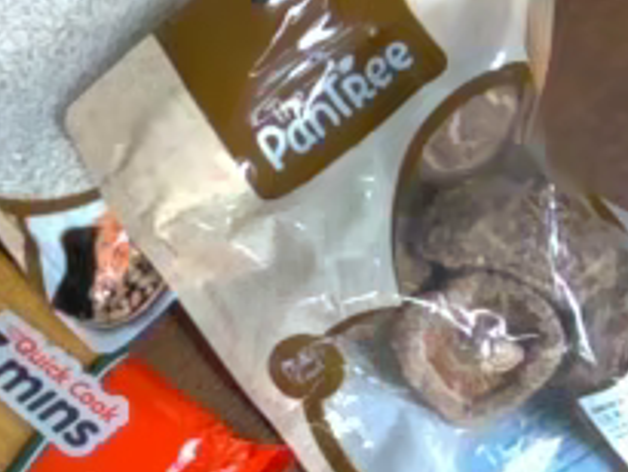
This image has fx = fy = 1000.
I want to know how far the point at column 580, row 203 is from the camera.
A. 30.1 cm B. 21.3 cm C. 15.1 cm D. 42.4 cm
A

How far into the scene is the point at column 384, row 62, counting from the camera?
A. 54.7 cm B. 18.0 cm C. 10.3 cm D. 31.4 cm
D

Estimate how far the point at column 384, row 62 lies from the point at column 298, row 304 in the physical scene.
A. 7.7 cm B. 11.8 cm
A

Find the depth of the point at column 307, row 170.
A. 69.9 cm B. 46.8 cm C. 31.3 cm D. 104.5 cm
C

